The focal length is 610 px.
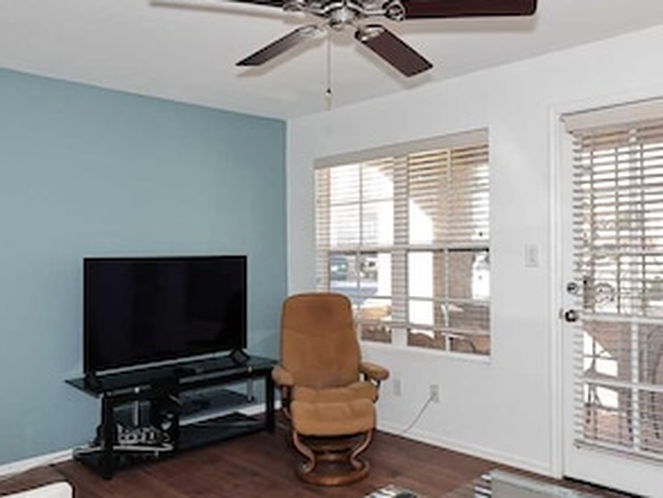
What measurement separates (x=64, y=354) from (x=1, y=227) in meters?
0.88

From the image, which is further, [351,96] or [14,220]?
[351,96]

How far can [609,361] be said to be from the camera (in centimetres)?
329

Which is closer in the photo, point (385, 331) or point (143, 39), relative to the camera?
point (143, 39)

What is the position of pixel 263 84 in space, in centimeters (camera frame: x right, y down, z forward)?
(-45, -110, 401)

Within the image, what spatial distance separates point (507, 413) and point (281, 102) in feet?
8.75

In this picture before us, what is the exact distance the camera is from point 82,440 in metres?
4.00

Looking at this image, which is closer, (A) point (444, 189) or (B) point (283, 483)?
(B) point (283, 483)

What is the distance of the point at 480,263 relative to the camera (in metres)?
3.91

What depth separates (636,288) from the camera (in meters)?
3.18

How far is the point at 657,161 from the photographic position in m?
3.09

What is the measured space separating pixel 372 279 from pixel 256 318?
1.03 metres

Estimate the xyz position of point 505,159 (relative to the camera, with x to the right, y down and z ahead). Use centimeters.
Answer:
(107, -55, 370)

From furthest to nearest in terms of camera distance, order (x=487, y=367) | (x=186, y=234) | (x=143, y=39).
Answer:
(x=186, y=234), (x=487, y=367), (x=143, y=39)

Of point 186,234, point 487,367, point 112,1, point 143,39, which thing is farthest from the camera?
point 186,234

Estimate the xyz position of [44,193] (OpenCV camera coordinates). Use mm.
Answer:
(-1790, -351, 3798)

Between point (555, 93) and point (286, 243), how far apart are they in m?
2.55

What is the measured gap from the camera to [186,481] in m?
3.52

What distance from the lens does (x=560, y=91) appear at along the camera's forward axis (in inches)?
135

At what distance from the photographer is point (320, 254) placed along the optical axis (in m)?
4.89

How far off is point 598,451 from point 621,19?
7.42 ft

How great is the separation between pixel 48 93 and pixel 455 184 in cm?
267

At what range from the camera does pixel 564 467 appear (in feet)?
11.3
